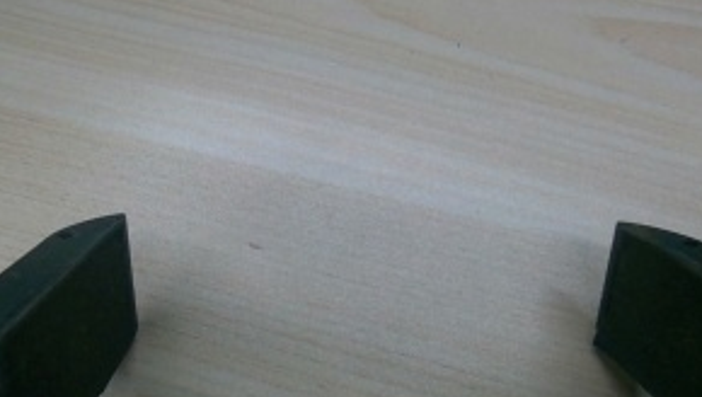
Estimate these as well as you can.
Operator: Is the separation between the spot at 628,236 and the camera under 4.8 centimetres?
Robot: No.
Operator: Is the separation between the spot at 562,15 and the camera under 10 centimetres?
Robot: No.
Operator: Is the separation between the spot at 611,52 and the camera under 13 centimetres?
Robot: No.
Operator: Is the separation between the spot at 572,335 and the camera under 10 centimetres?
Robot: No.
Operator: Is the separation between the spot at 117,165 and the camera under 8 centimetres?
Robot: No.
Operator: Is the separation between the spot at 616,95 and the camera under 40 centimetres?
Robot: Yes.
